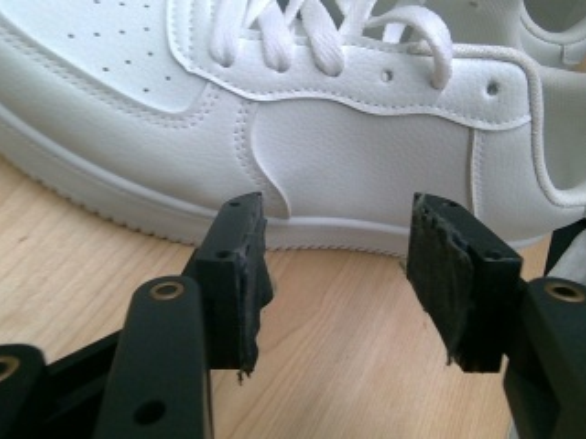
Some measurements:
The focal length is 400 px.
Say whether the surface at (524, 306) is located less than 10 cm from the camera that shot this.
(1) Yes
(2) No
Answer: 1
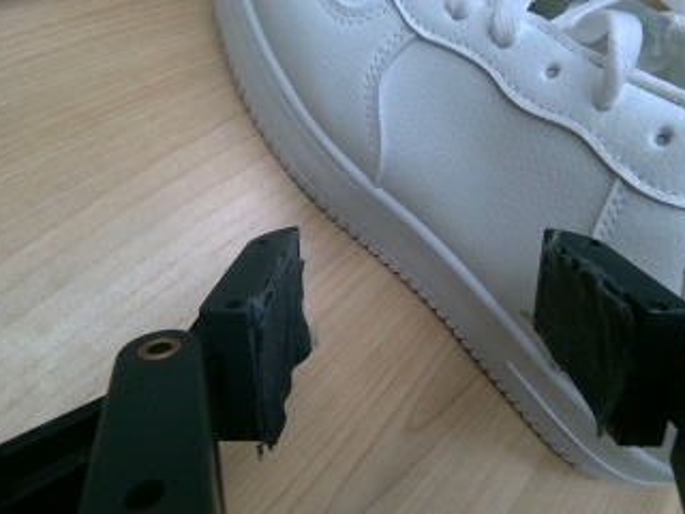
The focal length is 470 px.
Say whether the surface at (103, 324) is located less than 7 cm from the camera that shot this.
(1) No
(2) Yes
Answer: 1
